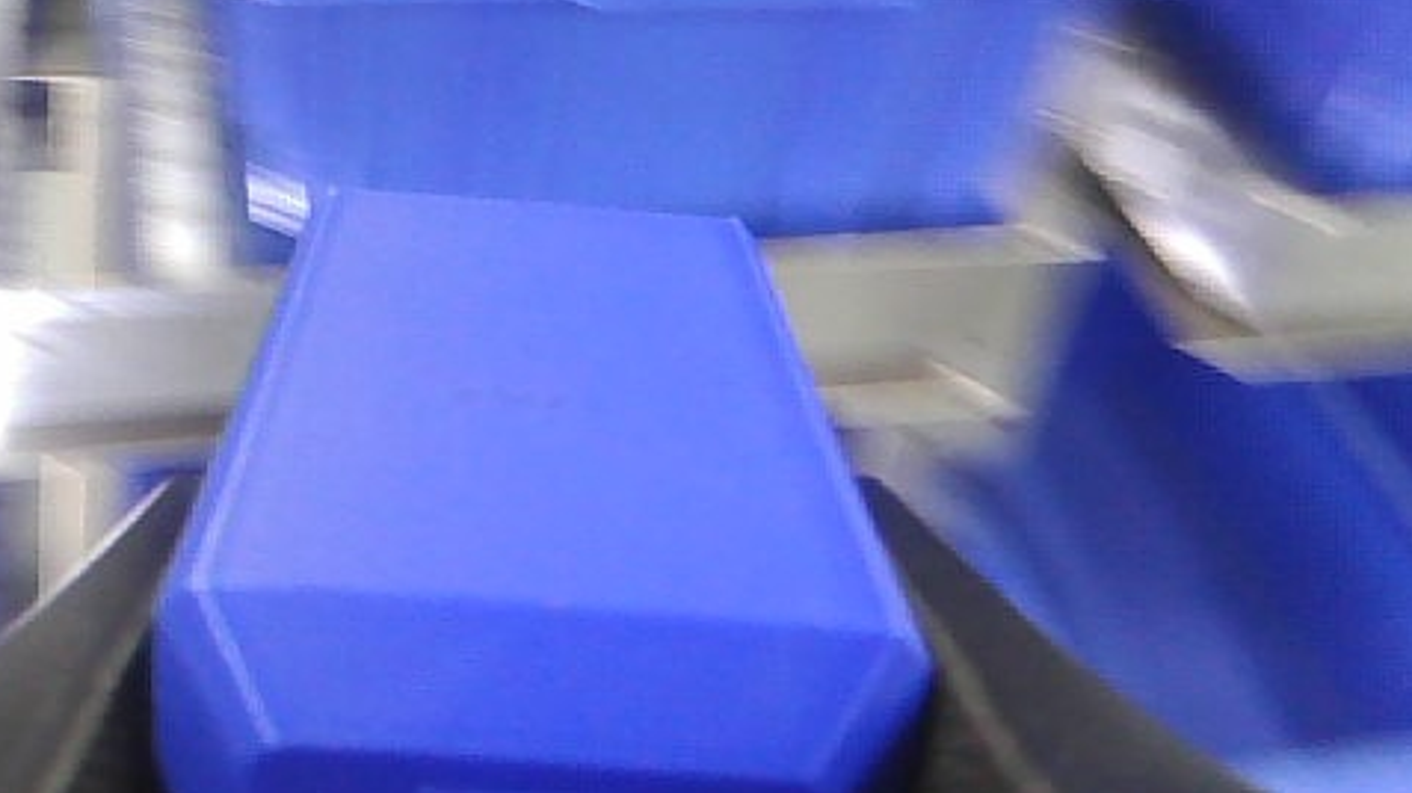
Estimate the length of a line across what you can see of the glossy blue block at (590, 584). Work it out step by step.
Actual size ≈ 4.5 cm
Endpoints: (170, 584), (895, 584)
Apparent size = 895 - 170 = 725 px
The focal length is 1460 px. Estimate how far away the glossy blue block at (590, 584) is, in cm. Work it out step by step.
Depth = focal length × actual size / apparent size = 1460 × 4.5 / 725 = 9.1 cm
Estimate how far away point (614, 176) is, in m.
0.599
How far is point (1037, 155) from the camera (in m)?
0.633
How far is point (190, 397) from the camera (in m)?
0.608
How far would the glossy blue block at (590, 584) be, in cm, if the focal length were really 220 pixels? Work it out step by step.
Depth = focal length × actual size / apparent size = 220 × 4.5 / 725 = 1.4 cm
